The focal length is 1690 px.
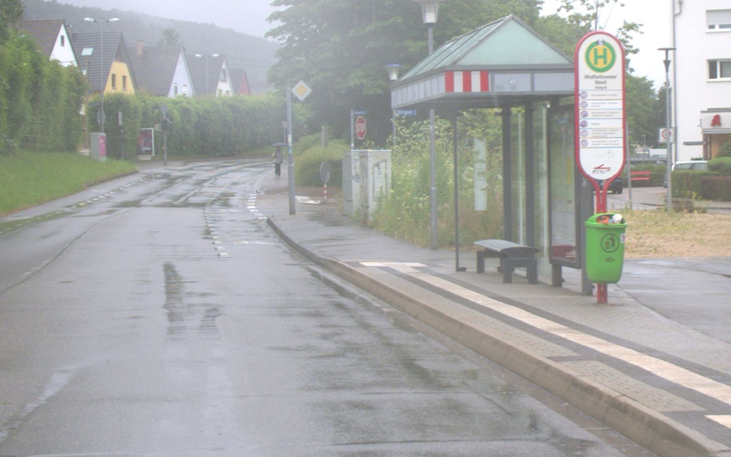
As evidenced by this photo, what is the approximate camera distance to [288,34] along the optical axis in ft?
230

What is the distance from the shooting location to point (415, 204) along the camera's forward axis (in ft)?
107

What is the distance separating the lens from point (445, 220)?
27.9 metres

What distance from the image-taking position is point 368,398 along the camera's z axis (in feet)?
37.3

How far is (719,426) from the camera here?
9.21 m

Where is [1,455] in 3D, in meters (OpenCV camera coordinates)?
(-1.99, 1.24, 9.30)

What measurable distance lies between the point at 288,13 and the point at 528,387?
185ft

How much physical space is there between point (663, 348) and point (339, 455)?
4926 mm

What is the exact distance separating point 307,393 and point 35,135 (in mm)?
62564

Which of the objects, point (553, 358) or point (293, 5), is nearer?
point (553, 358)

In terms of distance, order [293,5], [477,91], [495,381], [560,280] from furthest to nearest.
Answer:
1. [293,5]
2. [560,280]
3. [477,91]
4. [495,381]

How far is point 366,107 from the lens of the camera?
73.0 m

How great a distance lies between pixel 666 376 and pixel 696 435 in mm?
2441

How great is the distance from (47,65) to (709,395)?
69909 millimetres

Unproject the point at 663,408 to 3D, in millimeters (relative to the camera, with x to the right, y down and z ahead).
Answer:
(1756, 1053, 9984)

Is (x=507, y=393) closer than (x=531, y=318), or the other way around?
(x=507, y=393)

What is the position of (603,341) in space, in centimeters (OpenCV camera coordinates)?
(195, 92, 1385)

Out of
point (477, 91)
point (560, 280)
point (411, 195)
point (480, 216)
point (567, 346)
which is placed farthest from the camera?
point (411, 195)

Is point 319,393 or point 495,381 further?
point 495,381

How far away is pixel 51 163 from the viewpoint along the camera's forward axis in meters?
73.4

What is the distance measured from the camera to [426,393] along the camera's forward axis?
11.6 m

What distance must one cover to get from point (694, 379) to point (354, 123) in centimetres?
5819

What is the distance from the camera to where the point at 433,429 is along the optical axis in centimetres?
1009
